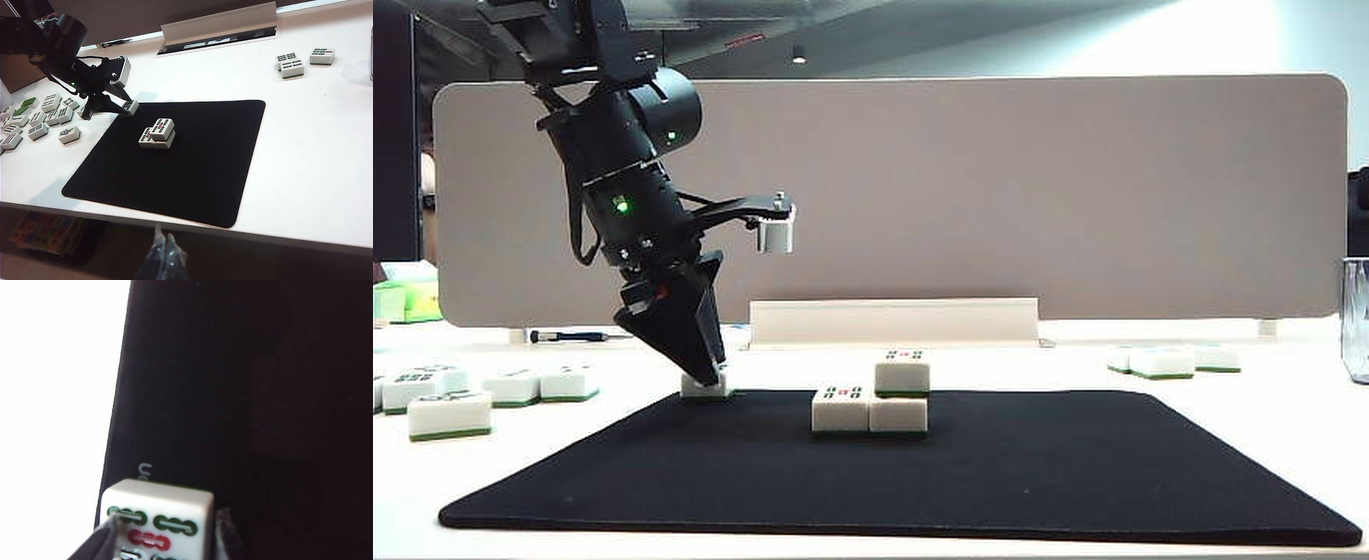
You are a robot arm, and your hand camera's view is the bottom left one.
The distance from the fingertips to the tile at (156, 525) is 0.6 cm.
